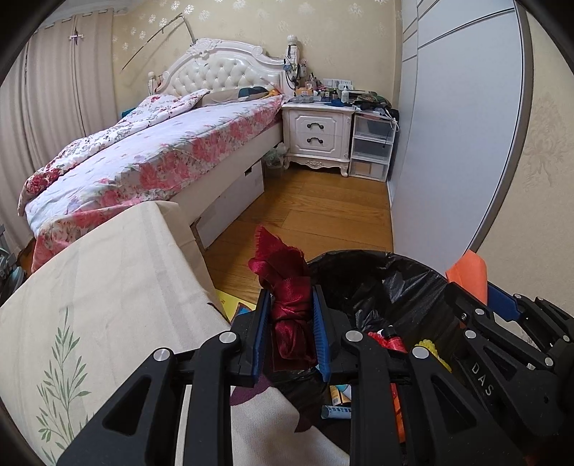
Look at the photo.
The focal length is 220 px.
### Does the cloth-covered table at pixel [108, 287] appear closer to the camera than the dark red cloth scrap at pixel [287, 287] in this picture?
no

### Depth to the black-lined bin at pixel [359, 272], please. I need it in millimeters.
Roughly 302 mm from the viewpoint.

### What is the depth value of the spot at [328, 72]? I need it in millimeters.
That's 1490 mm.

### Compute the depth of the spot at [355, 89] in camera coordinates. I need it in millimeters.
That's 1525 mm.

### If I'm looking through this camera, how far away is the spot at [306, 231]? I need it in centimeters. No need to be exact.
It's roughly 121 cm from the lens.

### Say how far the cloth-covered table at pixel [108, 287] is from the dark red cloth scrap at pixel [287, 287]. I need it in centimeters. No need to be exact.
Straight line: 20 cm.

